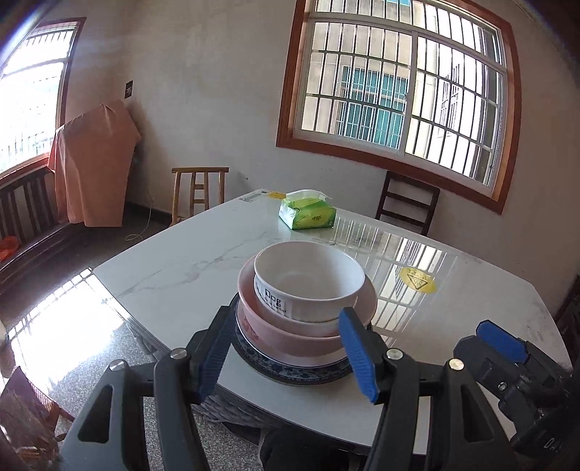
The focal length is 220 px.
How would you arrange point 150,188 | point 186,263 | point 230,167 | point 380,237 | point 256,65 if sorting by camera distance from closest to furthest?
point 186,263
point 380,237
point 256,65
point 230,167
point 150,188

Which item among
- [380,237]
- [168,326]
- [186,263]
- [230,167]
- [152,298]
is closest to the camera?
[168,326]

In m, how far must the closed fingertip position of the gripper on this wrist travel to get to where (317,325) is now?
0.070

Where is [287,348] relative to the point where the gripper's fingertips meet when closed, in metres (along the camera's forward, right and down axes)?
(0.061, 0.002, 0.056)

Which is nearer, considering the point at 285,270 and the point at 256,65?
the point at 285,270

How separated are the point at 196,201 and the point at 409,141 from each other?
1460 millimetres

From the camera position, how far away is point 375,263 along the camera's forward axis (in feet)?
1.565

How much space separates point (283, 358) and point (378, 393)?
16.1cm

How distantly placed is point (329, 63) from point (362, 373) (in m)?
1.641

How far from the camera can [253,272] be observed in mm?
230

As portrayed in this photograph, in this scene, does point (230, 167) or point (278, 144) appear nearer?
point (278, 144)

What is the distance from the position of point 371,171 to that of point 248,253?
3.232ft

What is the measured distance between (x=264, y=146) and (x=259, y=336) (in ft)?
4.323

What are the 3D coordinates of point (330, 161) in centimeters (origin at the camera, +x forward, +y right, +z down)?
(119.4, 25.5, -51.0)

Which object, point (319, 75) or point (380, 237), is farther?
point (319, 75)

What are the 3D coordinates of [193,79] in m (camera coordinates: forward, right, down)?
(1.210, -0.706, -1.299)

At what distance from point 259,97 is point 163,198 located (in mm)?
1278

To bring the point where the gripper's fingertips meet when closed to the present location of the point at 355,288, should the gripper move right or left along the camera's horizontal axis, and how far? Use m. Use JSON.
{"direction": "right", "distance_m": 0.068}

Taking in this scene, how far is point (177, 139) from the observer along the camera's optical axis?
1.488 metres

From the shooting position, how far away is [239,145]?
4.428 ft

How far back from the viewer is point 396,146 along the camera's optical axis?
1.161 m

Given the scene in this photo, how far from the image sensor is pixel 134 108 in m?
1.496

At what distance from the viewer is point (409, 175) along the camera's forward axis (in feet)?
3.447

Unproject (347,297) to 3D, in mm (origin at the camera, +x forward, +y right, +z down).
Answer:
(182, 52, 40)

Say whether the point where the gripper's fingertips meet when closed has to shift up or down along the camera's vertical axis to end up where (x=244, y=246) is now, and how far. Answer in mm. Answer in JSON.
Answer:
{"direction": "up", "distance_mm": 43}

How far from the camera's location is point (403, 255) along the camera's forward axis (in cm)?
52.7

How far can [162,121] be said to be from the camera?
1.460 m
